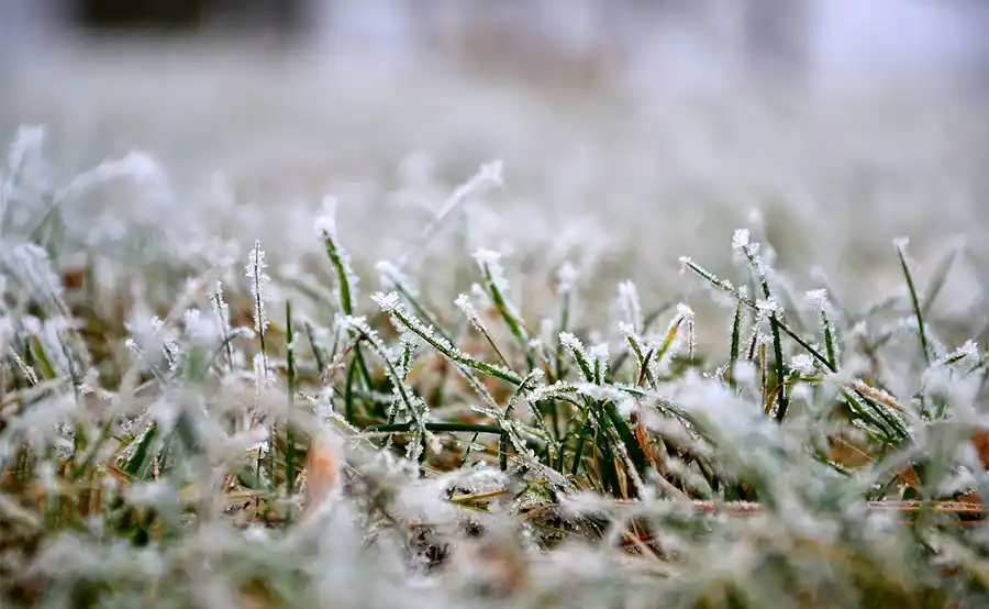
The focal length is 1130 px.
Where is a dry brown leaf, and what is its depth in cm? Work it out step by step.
Position in the image: (322, 471)
Edge pixels: (312, 513), (331, 431)
Span in the image = √((331 − 312)² + (513 − 431)²) = 84 px
Actual span ≈ 1.3 cm
Distance = focal length × actual span ÷ span in the image = 1130 × 1.3 ÷ 84 = 17.5 cm
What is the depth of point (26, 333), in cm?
22.1
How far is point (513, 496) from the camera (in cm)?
19.2
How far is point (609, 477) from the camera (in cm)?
19.7
